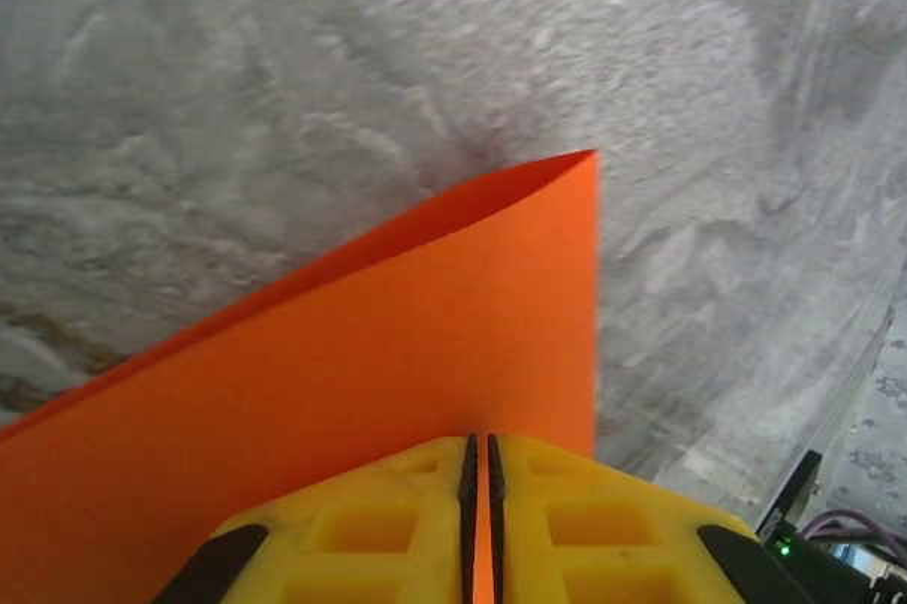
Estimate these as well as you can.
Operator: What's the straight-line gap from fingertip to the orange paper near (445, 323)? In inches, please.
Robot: 1.0
